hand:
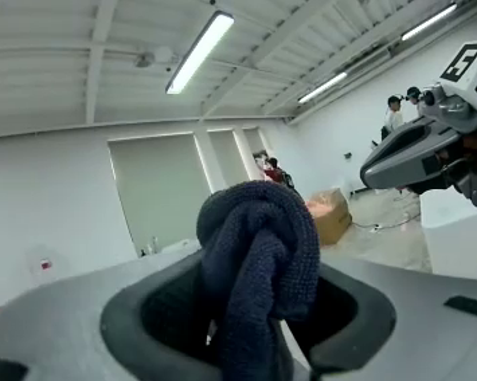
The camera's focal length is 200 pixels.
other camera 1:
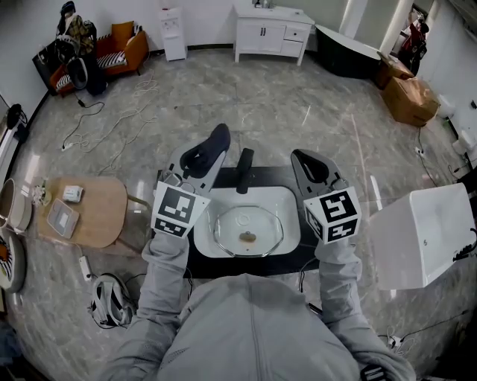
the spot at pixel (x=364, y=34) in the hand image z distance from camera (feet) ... 7.7
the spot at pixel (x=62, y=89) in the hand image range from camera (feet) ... 5.3
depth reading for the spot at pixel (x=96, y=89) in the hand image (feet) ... 5.5
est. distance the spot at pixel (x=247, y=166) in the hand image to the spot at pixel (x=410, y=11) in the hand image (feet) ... 13.4
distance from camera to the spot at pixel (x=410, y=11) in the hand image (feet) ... 5.6
